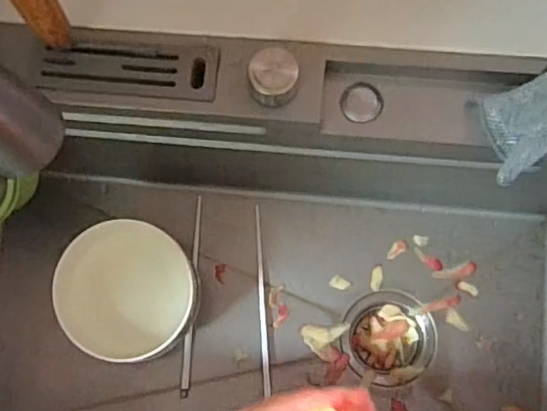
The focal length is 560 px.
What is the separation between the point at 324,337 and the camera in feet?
2.144

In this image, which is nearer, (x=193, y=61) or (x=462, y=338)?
(x=193, y=61)

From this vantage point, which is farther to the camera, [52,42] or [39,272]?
[39,272]

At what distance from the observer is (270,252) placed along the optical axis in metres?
0.681

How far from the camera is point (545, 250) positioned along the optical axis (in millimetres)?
668

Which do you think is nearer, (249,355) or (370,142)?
(370,142)

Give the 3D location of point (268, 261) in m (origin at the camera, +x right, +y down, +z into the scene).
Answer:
(-0.006, 0.071, 0.679)

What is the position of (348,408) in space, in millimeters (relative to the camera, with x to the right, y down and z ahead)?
(35, 96, 255)

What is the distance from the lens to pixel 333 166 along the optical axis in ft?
2.251

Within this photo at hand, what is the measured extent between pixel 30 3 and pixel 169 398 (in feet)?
1.405

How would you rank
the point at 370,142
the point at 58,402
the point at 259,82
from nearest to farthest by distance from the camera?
the point at 259,82
the point at 370,142
the point at 58,402

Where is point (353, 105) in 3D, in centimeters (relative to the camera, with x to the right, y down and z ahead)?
(7.5, -9.0, 53.6)

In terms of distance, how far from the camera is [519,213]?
2.221ft

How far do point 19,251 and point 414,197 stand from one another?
485 mm

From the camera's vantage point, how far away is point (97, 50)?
531mm

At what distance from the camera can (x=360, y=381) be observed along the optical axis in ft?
2.118

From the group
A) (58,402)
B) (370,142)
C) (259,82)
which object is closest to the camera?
(259,82)

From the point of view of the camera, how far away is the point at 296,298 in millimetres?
669

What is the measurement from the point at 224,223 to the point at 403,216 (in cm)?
22.0

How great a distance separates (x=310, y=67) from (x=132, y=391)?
1.351ft

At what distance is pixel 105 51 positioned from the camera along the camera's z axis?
53.0cm

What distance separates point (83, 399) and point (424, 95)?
50.1 centimetres

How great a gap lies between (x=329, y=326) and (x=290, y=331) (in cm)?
4.6
